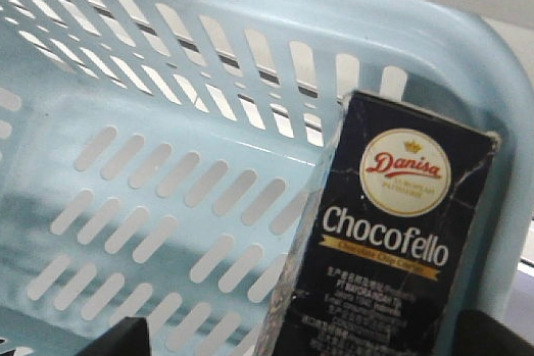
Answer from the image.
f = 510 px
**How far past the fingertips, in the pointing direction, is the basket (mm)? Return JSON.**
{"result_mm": 201}

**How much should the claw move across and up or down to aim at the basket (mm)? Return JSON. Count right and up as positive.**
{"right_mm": -85, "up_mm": 15}

